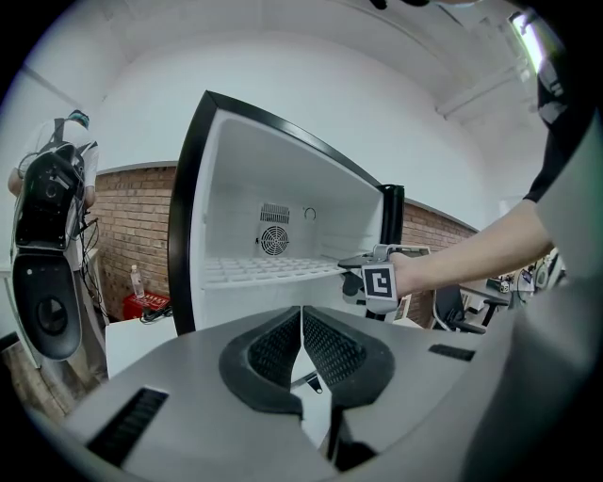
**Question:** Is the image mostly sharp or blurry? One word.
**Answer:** Sharp

**Question:** For this photo, is the point at (264, 270) or the spot at pixel (339, 314) closer to the camera? Format: JSON
**Answer:** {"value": "spot at pixel (339, 314)"}

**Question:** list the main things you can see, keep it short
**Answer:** Open fridge, gripper jaws, person's arm, brick wall, plastic bottle, office chair

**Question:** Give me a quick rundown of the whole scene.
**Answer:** A wide-angle view over dark gripper jaws faces a small open fridge with an empty-looking white interior. An arm reaches in from the right, holding a device with a square black-and-white marker. Behind are white walls with brick on the lower part, and another person stands at the left.

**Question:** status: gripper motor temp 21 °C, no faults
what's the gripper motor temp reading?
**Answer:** 21 °C

